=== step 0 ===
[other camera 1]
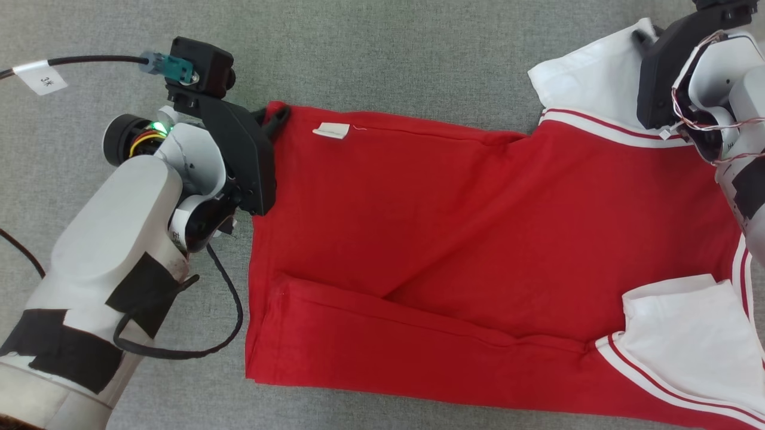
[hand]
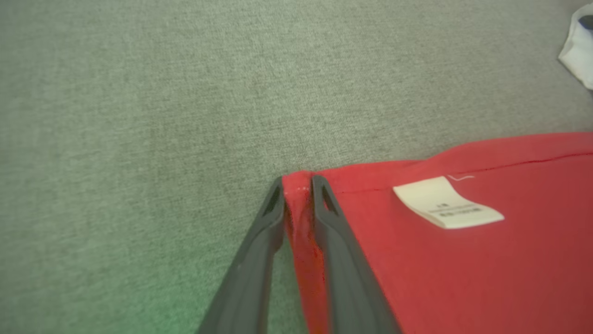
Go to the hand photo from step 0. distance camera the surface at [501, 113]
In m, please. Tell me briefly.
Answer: Roughly 0.13 meters from the viewpoint.
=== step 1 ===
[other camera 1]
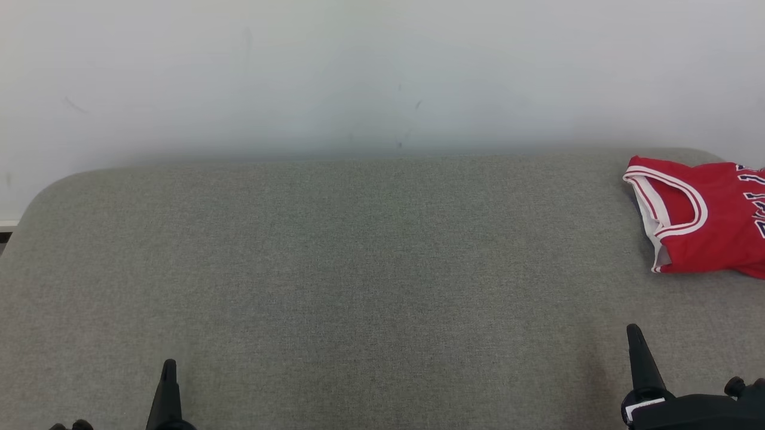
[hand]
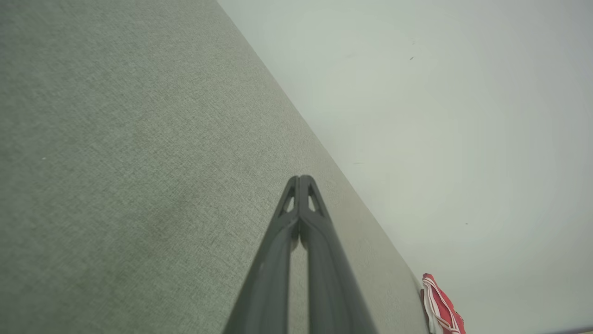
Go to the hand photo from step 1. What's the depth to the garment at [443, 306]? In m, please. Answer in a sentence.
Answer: It's about 0.55 meters away.
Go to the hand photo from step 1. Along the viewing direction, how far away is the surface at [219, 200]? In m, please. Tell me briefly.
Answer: 0.19 meters or so.
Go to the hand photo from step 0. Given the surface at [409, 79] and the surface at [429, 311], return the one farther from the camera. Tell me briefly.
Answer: The surface at [409, 79], by depth.
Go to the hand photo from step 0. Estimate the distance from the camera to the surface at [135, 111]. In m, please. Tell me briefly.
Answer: 0.10 meters, roughly.
